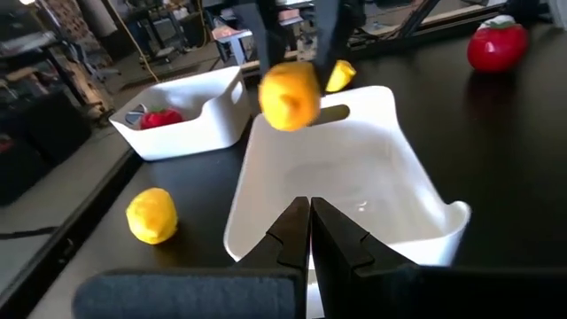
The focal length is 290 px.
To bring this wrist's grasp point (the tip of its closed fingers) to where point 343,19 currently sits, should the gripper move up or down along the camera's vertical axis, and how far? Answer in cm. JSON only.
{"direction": "up", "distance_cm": 13.2}

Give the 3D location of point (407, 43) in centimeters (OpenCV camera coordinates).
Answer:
(24.7, -24.0, 57.9)

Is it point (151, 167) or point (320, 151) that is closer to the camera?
point (320, 151)

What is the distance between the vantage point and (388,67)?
51.8 centimetres

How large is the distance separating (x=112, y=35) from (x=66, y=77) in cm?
98.6

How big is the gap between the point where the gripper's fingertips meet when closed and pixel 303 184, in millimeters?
212

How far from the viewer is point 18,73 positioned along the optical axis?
322.0 centimetres

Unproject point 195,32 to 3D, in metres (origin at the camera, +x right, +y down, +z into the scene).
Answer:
(-1.516, -2.181, 4.802)

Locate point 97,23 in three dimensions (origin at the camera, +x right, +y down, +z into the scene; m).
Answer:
(-2.617, -1.924, 3.941)

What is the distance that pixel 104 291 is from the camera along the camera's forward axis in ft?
0.114

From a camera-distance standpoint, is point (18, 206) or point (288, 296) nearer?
point (288, 296)

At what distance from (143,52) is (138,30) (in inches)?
12.64

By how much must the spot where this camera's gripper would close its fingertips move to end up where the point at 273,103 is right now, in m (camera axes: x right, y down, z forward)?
(-0.019, -0.063, 0.105)

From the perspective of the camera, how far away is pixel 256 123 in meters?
0.294

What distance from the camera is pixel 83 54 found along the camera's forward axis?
378.7 centimetres

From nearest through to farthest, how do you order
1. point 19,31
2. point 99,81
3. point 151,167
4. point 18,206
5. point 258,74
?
point 151,167
point 258,74
point 18,206
point 19,31
point 99,81

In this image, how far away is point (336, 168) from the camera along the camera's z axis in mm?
326

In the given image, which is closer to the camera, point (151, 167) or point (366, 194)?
point (366, 194)

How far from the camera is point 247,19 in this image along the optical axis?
24.7cm

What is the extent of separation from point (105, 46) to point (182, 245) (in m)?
4.850

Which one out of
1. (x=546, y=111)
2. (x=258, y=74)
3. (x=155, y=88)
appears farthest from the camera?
(x=258, y=74)

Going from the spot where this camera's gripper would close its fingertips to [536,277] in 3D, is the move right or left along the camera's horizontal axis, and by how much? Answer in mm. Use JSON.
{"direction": "right", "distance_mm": 21}

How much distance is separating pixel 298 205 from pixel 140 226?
0.245 meters

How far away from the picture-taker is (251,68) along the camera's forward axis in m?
0.695

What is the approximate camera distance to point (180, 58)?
467.4 centimetres

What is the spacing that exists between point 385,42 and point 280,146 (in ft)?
1.323

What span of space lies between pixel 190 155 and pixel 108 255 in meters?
0.184
